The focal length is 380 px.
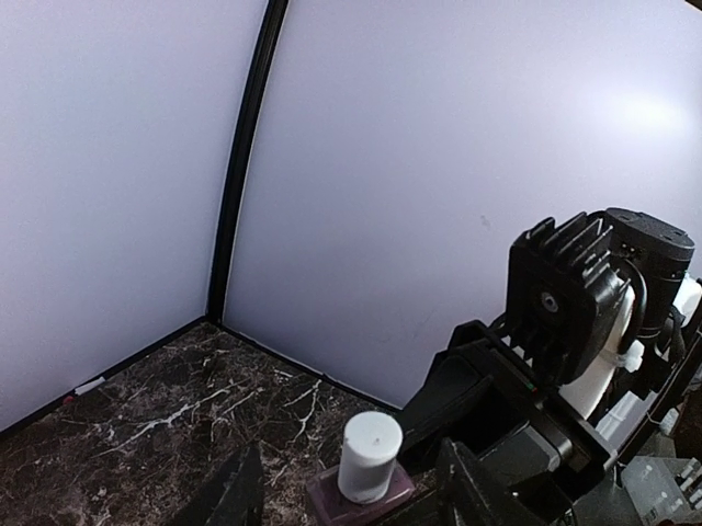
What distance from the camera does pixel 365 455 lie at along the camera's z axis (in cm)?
8.7

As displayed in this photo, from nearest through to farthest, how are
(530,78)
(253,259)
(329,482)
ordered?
(329,482) < (530,78) < (253,259)

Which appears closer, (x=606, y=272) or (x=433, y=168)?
(x=606, y=272)

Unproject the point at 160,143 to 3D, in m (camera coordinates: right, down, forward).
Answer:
(-0.305, -0.204, 0.561)

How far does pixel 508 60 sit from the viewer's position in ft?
1.748

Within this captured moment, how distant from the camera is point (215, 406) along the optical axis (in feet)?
1.930

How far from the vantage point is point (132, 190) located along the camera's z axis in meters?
0.541

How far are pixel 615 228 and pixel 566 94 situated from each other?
0.503 m

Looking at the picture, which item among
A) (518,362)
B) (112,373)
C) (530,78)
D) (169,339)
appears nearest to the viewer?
(518,362)

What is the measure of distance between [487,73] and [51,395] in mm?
912

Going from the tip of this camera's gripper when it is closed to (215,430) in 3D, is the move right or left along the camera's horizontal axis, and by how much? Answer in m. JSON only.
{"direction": "left", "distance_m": 0.205}

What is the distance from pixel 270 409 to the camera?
0.623 metres

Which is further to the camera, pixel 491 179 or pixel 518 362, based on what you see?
pixel 491 179

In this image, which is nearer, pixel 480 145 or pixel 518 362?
pixel 518 362

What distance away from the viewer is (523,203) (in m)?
0.586

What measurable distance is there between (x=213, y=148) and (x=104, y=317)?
15.00 inches

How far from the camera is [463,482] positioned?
0.226 ft

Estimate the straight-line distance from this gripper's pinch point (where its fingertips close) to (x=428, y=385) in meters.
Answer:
0.066

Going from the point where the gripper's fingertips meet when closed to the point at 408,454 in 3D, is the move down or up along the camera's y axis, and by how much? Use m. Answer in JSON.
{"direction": "down", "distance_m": 0.019}

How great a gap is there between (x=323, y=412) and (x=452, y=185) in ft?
1.522

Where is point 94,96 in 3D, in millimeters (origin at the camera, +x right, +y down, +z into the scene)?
(-341, -231, 406)

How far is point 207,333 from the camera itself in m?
0.772

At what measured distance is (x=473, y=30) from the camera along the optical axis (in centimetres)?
53.9

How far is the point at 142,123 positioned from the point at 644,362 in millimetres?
671

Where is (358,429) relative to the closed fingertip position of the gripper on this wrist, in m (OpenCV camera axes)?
(0.002, -0.010, 0.001)

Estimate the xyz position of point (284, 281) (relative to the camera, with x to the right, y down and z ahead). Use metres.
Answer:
(-0.123, 0.035, 0.802)

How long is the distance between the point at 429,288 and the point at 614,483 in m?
0.610
